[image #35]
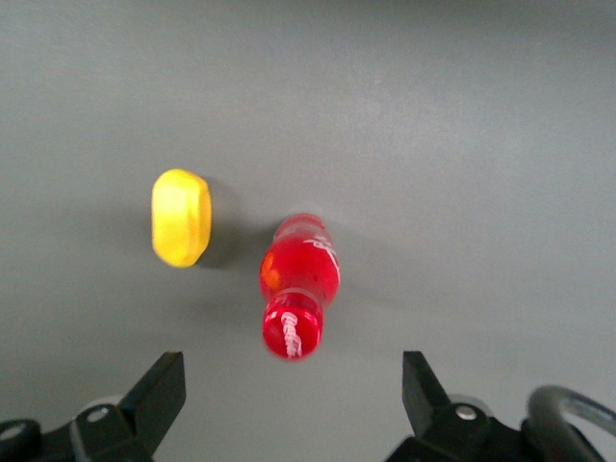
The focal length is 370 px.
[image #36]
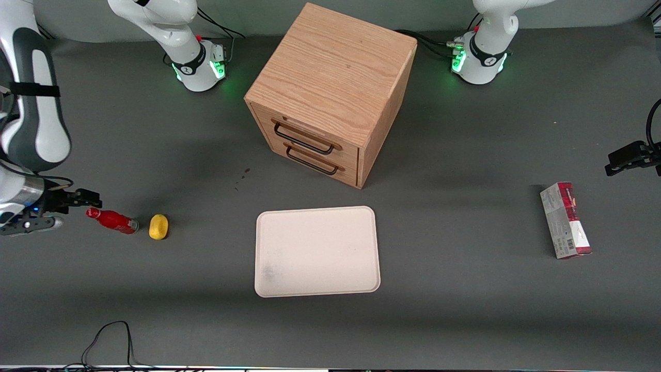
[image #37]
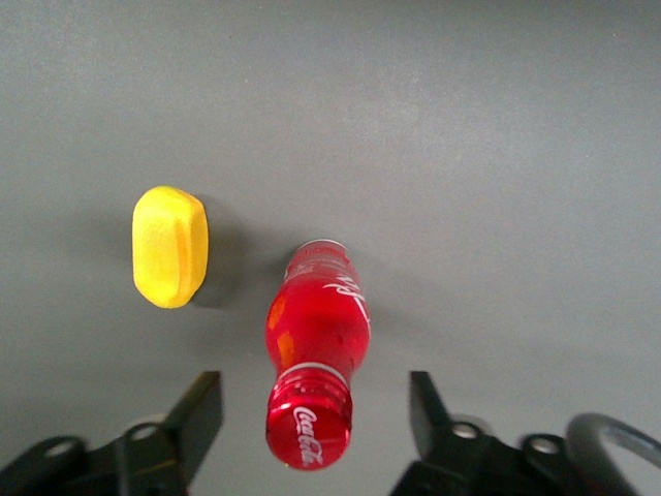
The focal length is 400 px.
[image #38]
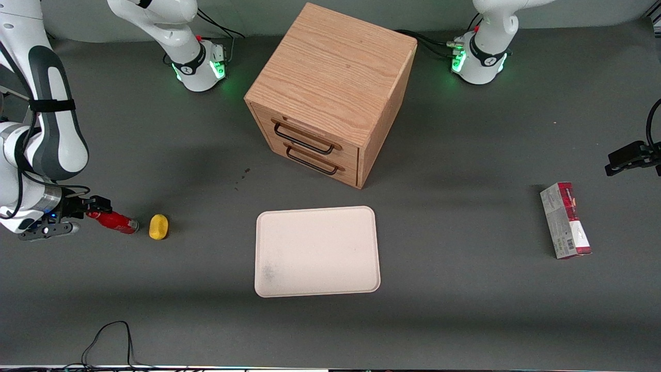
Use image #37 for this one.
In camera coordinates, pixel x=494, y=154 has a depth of 0.278 m.
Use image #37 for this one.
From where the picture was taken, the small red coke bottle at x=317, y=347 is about 0.142 m away.
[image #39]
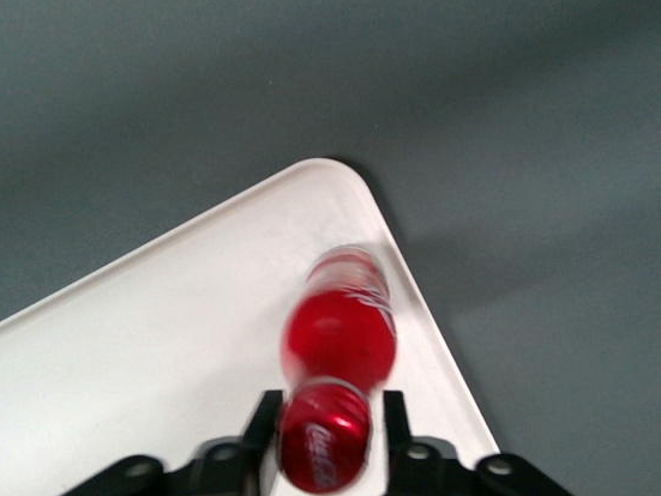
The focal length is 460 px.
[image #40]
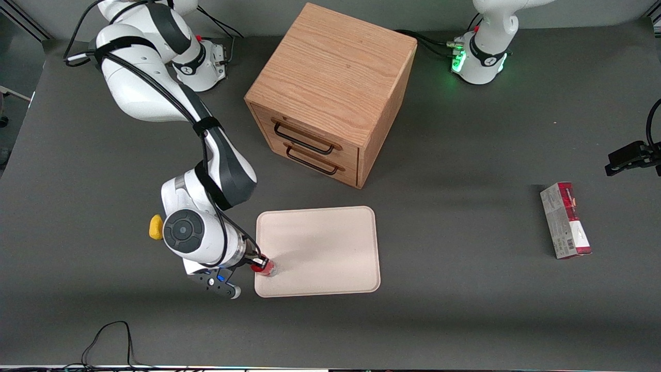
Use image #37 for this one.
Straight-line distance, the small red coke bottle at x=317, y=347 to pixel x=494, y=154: 0.206 m.
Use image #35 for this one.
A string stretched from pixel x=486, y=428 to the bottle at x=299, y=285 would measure 0.106 m.
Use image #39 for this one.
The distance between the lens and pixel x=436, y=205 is 0.288 m.
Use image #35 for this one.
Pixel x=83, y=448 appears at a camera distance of 0.086 m.
